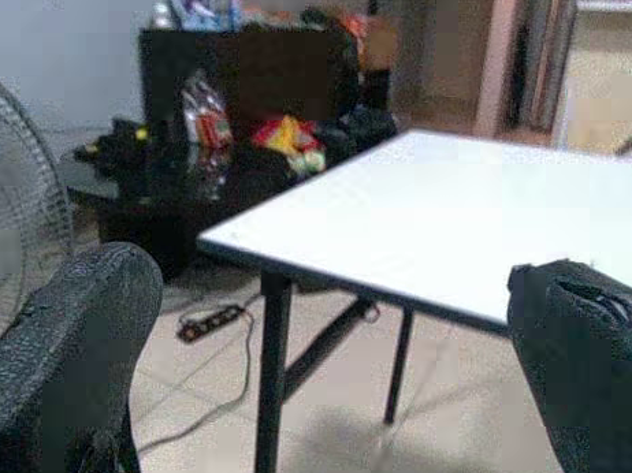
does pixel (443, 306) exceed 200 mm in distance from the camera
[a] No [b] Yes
b
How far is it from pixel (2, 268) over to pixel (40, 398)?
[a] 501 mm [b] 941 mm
a
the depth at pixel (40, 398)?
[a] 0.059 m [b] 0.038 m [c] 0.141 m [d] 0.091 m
a
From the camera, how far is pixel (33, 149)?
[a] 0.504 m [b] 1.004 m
a
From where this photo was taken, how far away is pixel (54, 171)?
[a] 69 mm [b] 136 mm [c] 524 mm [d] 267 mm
c
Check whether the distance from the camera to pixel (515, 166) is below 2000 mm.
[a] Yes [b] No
a
